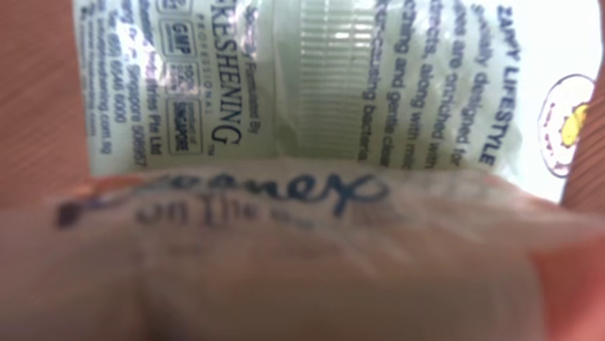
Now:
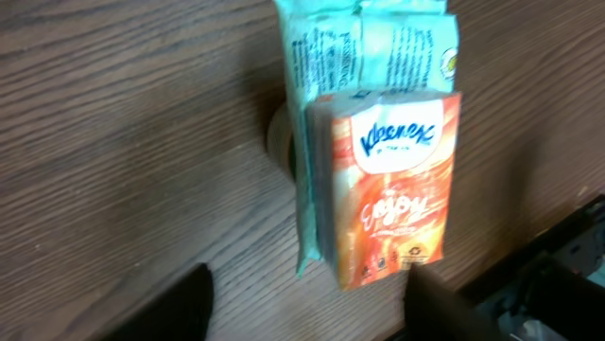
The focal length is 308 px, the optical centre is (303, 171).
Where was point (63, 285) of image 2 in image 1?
out of view
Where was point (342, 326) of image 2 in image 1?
out of view
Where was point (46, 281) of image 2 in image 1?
out of view
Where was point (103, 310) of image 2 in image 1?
out of view
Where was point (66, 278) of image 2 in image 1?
out of view
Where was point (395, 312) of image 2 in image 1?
out of view
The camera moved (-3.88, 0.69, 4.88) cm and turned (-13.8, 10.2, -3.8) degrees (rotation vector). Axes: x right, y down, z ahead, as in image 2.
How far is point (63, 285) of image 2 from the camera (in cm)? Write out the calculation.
Same point in image 1: out of view, so can't triangulate
Depth by eye: about 20.7 cm
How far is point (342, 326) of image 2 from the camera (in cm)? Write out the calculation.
Same point in image 1: out of view, so can't triangulate
Depth by eye: about 29.6 cm
